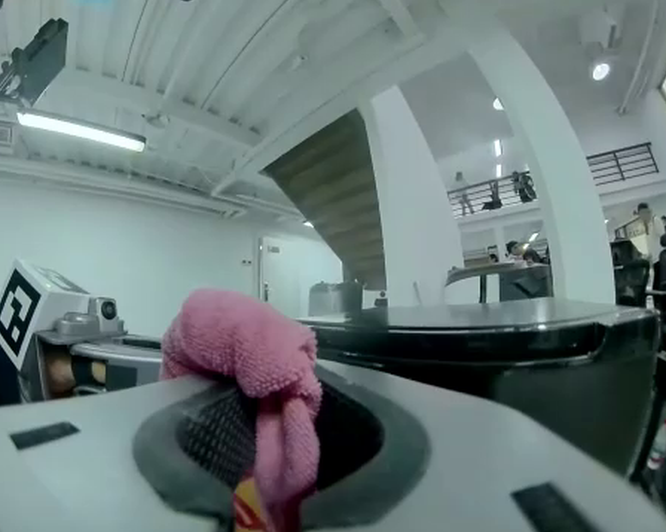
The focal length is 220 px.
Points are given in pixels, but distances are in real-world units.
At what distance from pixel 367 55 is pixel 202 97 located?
140.1 cm

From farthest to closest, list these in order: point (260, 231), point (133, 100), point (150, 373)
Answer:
point (260, 231) → point (133, 100) → point (150, 373)

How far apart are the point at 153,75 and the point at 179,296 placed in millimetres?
2684

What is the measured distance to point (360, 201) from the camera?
8.736ft

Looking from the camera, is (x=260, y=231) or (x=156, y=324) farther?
(x=260, y=231)

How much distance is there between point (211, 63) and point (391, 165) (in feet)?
5.106

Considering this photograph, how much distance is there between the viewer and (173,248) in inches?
103.60

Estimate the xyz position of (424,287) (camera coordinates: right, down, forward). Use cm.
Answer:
(68.6, 16.3, 169.9)

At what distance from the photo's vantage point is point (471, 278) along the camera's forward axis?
1364mm

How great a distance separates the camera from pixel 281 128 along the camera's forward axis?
178.5cm

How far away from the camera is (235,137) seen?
1.848 metres

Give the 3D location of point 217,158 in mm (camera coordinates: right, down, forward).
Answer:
(-1358, -1324, 2310)

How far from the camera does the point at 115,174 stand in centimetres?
185.4

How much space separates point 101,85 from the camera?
82.6 cm

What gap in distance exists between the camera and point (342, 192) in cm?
261.7

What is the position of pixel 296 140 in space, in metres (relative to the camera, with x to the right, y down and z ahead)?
(-0.304, -1.187, 1.925)

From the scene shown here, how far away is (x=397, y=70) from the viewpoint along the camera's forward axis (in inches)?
49.54

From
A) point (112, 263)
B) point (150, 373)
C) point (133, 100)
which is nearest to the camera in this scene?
point (150, 373)

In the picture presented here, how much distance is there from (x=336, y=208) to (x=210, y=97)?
1903mm

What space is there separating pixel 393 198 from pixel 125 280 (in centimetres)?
310.1

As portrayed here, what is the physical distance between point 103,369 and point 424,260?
193.8cm

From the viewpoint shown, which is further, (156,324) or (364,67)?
(156,324)

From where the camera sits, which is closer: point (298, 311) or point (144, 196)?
point (144, 196)
